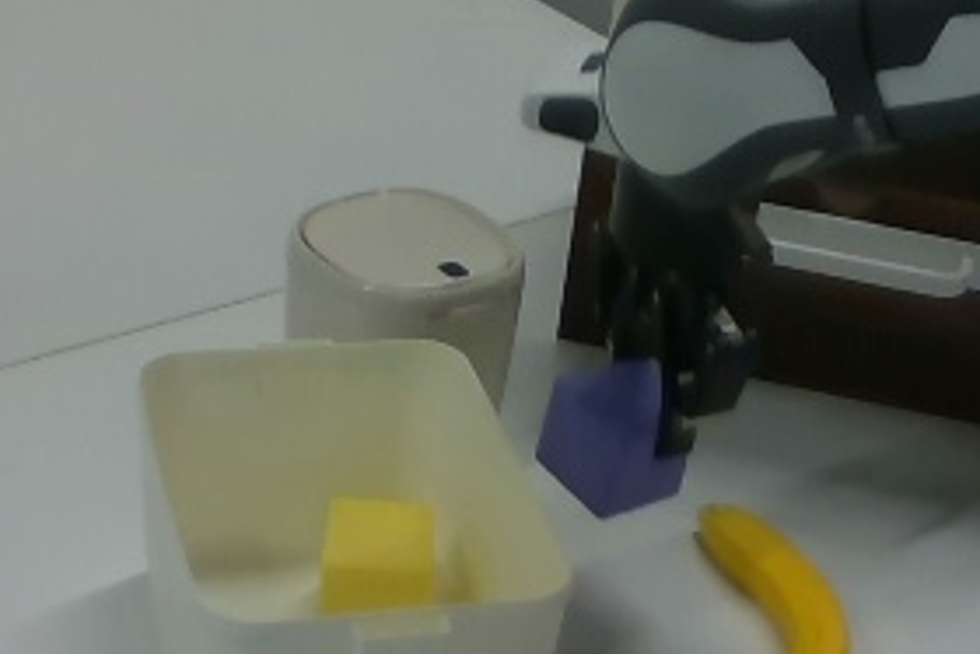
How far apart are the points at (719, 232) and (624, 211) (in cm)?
4.9
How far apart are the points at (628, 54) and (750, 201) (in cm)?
19.2
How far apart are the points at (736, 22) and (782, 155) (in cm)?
5.6
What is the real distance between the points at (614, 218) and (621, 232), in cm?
1.0
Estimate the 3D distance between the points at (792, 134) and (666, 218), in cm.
21.0
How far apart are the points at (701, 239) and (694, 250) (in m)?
0.007
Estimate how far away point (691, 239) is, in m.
1.060
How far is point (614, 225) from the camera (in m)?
1.089
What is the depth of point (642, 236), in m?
1.070
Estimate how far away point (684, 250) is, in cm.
106.4
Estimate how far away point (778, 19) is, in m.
0.836
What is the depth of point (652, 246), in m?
1.068
